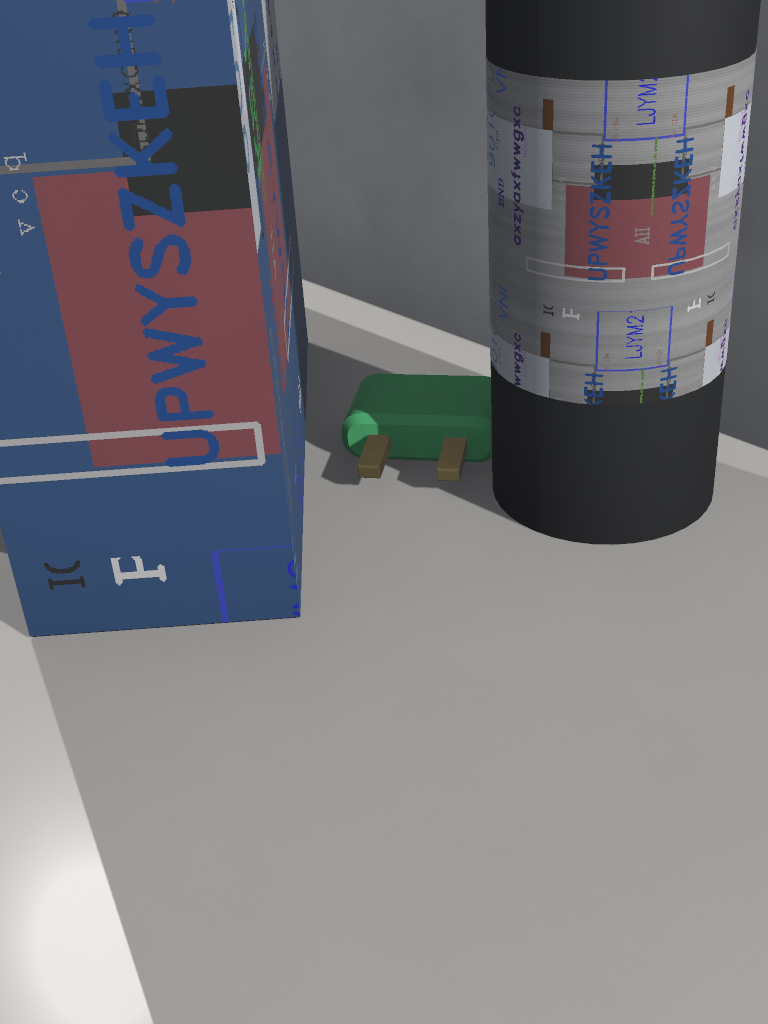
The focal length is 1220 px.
(1) How far into the scene is the charger seen at (420, 422), counting from the camera?
(1) 13.7in (2) 8.1in
Solution: 1
(2) Which of these is closer to the viewer: point (611, 37) or point (264, 21)?
(1) point (611, 37) (2) point (264, 21)
Solution: 1
(3) What's the distance from my viewpoint to point (518, 195)?
(1) 10.9in (2) 20.4in
Solution: 1
(4) Do you think point (546, 78) or point (309, 270) is closer to the camera?
(1) point (546, 78) (2) point (309, 270)
Solution: 1
(5) ok so point (143, 605) and point (347, 394), which one is further away from the camera in this shot
(1) point (143, 605) (2) point (347, 394)
Solution: 2
